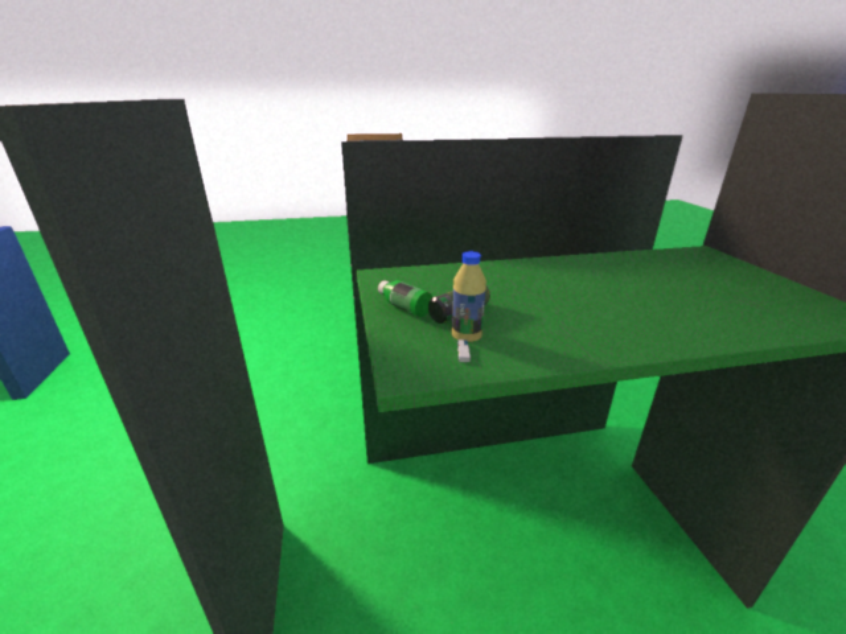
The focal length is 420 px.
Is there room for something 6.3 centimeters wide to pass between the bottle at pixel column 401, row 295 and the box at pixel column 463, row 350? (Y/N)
Y
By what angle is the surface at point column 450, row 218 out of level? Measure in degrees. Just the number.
90
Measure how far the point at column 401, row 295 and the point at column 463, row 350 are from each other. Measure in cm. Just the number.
19.9
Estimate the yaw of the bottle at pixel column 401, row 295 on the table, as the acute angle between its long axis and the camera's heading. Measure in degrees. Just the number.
47
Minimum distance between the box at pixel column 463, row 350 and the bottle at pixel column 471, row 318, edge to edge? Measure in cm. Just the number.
1.1
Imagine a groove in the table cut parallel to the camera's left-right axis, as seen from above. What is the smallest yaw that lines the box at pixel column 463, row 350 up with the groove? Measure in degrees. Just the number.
89
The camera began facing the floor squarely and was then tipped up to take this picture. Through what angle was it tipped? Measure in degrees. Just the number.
62
